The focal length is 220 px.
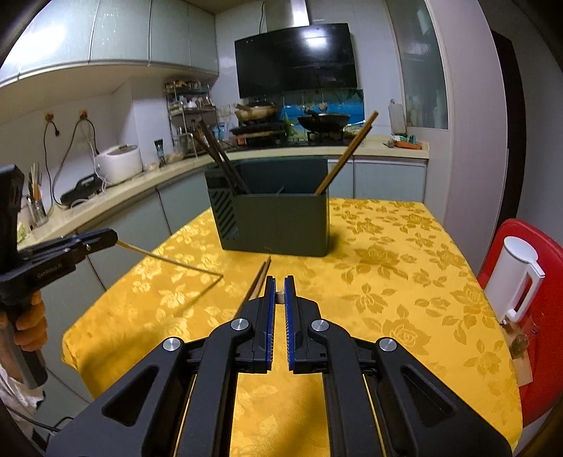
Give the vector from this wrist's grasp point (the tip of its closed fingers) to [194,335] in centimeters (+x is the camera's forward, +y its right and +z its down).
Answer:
(11.0, -11.0, 9.8)

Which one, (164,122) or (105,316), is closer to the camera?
(105,316)

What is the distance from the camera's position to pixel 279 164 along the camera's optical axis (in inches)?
14.06

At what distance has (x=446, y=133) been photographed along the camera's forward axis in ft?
1.958

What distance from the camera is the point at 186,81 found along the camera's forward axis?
120.6cm

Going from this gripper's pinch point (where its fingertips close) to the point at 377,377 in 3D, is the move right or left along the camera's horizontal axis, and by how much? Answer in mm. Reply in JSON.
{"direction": "right", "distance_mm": 30}

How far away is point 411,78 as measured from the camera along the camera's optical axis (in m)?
0.875

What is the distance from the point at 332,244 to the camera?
1.329ft

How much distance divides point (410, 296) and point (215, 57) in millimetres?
1998

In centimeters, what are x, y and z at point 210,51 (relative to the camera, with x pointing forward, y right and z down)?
(123.9, -56.1, -145.3)

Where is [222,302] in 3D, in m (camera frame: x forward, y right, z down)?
(0.296, -0.082, 0.103)

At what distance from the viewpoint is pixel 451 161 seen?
596 millimetres

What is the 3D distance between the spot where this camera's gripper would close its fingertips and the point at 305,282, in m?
0.196

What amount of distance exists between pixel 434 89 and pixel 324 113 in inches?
24.34

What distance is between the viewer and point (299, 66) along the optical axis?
115.1 centimetres

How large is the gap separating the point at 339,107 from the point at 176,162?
46.95 inches

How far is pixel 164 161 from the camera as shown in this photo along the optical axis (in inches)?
46.59

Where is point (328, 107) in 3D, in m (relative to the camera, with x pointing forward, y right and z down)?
(1.348, 0.351, -0.890)

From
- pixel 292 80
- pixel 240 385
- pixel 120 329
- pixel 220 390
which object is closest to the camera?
pixel 220 390

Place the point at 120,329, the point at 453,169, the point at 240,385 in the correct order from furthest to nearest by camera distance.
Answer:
the point at 453,169 > the point at 120,329 > the point at 240,385

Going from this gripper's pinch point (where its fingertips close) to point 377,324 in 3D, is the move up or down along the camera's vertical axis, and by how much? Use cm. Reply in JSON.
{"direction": "down", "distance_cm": 7.7}

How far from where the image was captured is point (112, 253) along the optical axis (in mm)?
635

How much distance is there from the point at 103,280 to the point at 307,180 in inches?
30.84

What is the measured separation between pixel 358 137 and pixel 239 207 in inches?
8.83

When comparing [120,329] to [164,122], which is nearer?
[120,329]

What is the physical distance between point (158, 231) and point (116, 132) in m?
0.921

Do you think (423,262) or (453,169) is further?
(453,169)
